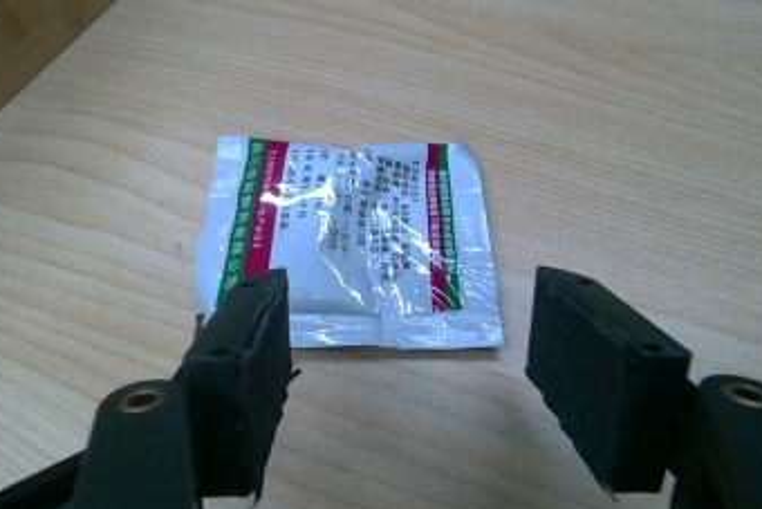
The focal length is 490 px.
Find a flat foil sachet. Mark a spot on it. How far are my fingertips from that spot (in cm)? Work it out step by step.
Where the fingertips would meet: at (407, 297), depth ≈ 11.2 cm
Flat foil sachet: at (348, 241), depth ≈ 13.4 cm
Ahead = object depth - fingertip depth = 13.4 - 11.2 = 2.2 cm
Right of the fingertips ≈ -1.4 cm
Down from the fingertips ≈ -1.4 cm
Total distance = √(ahead² + right² + down²) = √(2.2² + (-1.4)² + (-1.4)²) = 3.0 cm
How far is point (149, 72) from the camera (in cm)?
19.3
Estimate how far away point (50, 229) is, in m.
0.157
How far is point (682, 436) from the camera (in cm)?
6.6
